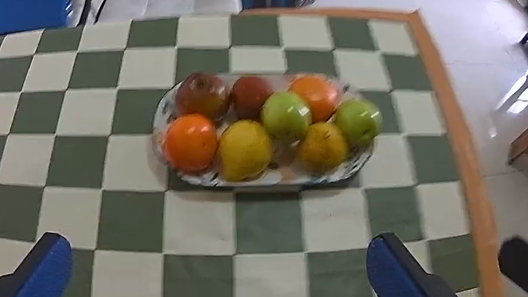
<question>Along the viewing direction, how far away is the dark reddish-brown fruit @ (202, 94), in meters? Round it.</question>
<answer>0.41 meters</answer>
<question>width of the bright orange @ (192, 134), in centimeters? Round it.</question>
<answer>6 centimeters</answer>
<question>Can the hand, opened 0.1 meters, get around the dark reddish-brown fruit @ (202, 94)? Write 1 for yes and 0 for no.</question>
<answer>1</answer>
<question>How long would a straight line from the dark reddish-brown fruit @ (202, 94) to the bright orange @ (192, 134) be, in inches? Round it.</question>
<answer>2 inches</answer>
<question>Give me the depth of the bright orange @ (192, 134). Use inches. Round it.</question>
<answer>15 inches</answer>
